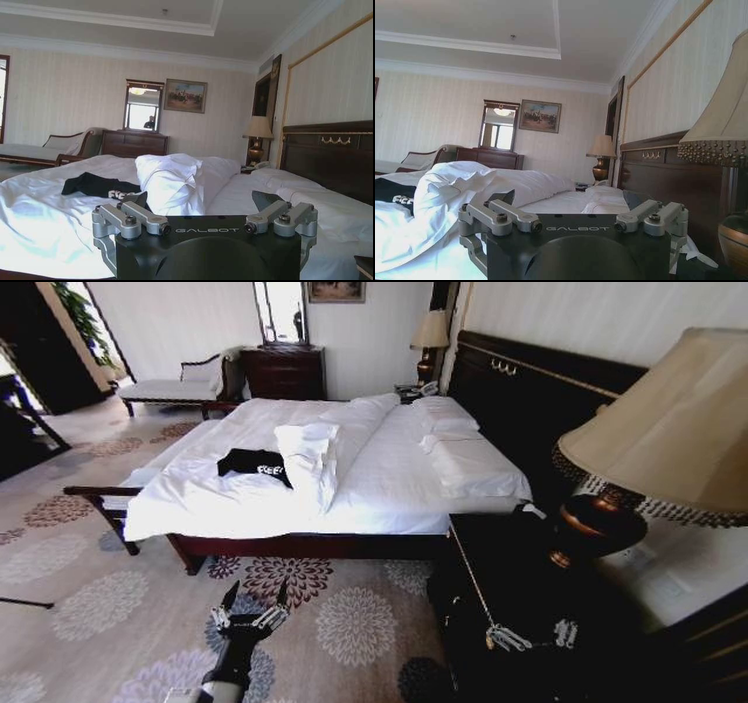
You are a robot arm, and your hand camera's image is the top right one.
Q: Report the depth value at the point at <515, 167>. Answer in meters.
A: 4.014 meters
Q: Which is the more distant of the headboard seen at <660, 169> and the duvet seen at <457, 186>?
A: the headboard
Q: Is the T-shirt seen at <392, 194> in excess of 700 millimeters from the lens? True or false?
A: true
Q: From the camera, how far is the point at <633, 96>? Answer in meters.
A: 2.736 meters
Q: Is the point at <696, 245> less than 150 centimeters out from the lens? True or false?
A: true
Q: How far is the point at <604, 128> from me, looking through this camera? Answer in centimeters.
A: 448.4 centimeters
